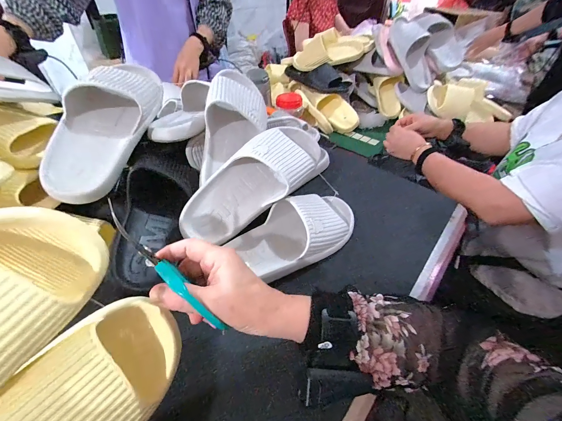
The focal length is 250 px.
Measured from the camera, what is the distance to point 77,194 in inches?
13.12

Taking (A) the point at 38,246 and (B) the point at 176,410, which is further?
(B) the point at 176,410

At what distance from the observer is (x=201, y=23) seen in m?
0.884

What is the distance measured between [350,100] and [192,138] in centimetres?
81.2

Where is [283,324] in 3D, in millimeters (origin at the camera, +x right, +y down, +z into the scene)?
(2, 106, 234)

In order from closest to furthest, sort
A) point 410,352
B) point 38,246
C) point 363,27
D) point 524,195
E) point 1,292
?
point 1,292
point 38,246
point 410,352
point 524,195
point 363,27

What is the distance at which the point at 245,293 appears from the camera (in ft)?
0.747

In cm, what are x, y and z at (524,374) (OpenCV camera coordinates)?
(19.9, 13.4, 20.5)

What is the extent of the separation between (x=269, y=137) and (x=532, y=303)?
2.271 feet

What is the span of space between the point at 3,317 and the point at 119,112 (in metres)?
0.338

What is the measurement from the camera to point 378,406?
29.4cm

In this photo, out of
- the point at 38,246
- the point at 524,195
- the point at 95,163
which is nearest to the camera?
the point at 38,246

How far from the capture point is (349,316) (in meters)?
0.247

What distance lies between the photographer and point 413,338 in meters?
0.247

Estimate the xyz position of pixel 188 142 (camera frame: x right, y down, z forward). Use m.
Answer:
(-0.169, -0.125, 0.460)

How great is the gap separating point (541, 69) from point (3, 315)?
2.582 meters

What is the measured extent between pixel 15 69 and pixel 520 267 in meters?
1.054

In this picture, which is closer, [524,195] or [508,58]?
[524,195]

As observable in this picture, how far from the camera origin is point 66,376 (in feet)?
0.609

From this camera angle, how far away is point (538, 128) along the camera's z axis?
69.1cm

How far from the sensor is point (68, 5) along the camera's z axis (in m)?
0.730

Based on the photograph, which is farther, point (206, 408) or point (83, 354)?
point (206, 408)

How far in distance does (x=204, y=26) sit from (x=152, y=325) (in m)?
0.974
